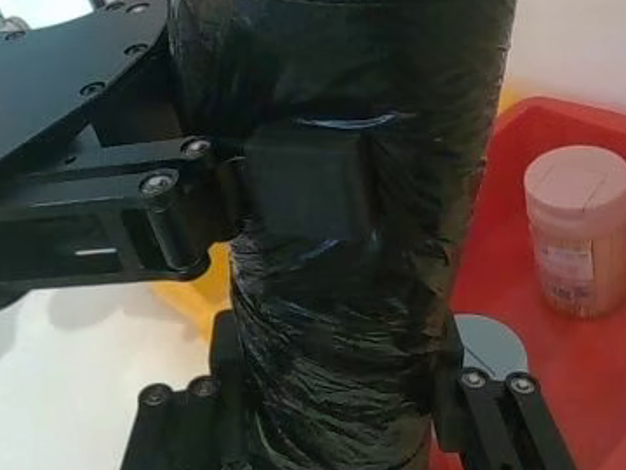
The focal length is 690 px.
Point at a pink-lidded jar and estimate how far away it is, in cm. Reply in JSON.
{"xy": [576, 185], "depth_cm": 33.0}
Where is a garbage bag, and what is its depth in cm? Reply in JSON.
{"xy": [360, 18], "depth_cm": 9.6}
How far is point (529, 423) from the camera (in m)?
0.140
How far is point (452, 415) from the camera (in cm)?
14.9
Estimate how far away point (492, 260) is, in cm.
41.1
